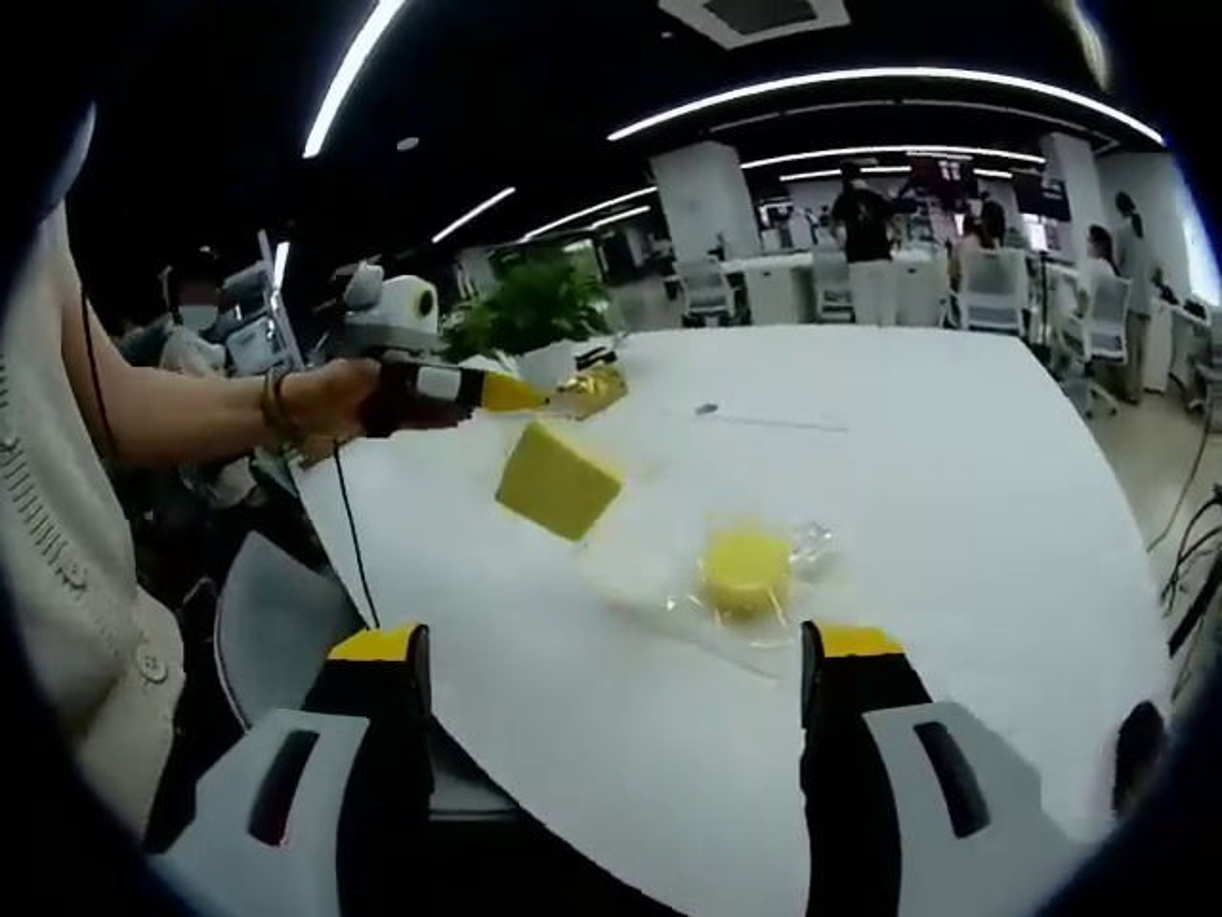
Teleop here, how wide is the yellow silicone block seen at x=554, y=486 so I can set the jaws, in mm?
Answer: roughly 84 millimetres
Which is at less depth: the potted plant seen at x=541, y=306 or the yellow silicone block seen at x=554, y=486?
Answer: Going with the yellow silicone block.
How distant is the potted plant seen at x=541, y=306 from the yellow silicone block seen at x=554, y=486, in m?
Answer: That's roughly 0.677 metres.
